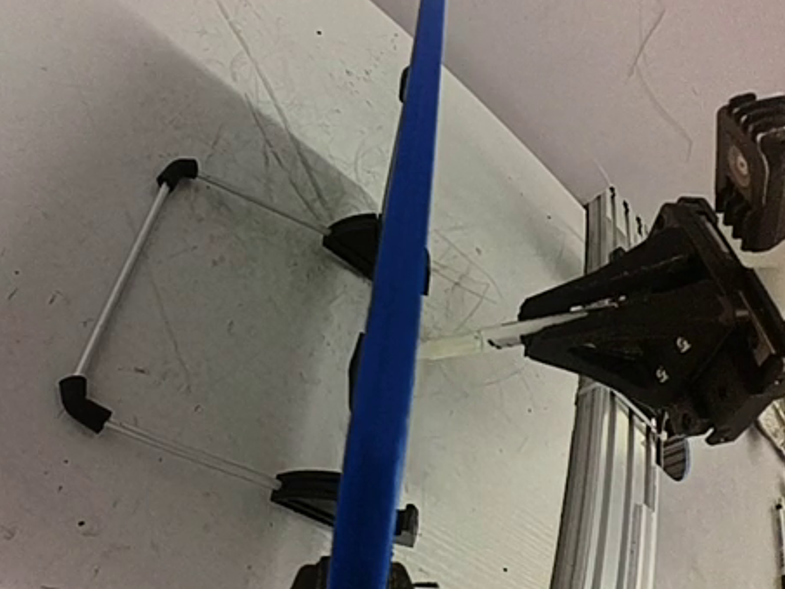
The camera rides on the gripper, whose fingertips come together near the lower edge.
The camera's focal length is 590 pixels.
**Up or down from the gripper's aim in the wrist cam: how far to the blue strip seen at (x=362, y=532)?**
3.7 cm up

